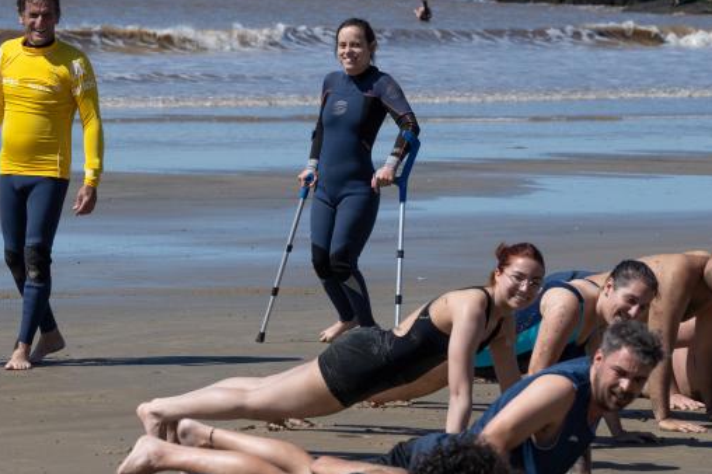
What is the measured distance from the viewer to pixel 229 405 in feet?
43.1

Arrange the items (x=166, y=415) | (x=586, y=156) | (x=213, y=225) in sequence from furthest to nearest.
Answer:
(x=586, y=156) > (x=213, y=225) > (x=166, y=415)

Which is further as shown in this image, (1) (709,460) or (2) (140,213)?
(2) (140,213)

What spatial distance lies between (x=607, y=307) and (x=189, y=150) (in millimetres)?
26107

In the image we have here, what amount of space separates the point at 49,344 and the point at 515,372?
5115 millimetres

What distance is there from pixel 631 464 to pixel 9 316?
7.07 meters

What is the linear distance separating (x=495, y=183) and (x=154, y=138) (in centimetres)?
913

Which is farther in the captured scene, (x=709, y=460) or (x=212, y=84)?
(x=212, y=84)

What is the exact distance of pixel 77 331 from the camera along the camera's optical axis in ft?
63.9

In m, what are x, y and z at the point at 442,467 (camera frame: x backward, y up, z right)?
(-9.18, -0.64, 0.24)

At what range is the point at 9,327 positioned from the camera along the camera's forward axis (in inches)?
774

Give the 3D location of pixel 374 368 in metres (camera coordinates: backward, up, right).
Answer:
(-12.99, -0.51, 0.07)

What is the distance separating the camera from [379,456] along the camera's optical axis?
14.0 m

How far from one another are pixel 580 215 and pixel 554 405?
60.6 feet

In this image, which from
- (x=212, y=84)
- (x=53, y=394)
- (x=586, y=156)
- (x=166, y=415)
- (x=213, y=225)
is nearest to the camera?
(x=166, y=415)

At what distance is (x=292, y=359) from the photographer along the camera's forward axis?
18.1 m

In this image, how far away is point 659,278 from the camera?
15191mm

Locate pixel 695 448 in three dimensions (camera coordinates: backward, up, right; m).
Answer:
(-14.70, -0.94, 1.51)

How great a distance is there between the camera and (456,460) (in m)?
9.16

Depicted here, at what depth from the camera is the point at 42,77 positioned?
58.9 ft

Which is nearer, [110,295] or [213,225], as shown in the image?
[110,295]

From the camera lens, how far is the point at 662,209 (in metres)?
30.4

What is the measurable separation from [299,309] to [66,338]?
2403 millimetres
